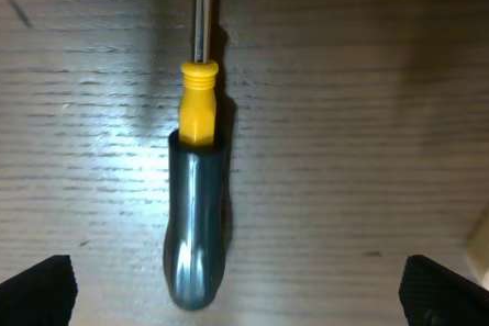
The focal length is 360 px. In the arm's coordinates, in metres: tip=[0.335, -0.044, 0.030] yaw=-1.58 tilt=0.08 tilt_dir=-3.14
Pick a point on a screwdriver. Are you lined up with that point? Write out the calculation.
Screwdriver: pixel (192, 249)
Where the gripper would land: (235, 192)
Gap right in the picture ≈ -0.015 m
Gap up in the picture ≈ -0.013 m
Picture right, in the arm's axes = (cos(yaw), sin(yaw)) = (cos(-1.58), sin(-1.58)) = (-0.009, -1.000)
Picture up, in the arm's axes = (-sin(yaw), cos(yaw)) = (1.000, -0.009)
Move = gap right × picture right + gap up × picture up = -0.015 × (-0.009, -1.000) + (-0.013) × (1.000, -0.009) = (-0.013, 0.015) m
New position = tip + move = (0.335, -0.044) + (-0.013, 0.015) = (0.322, -0.029) m
Distance to move = √((-0.013)² + 0.015²) = 0.01985 m
Lined up (within 0.02 m)? 0.01985 < 0.02, so yes
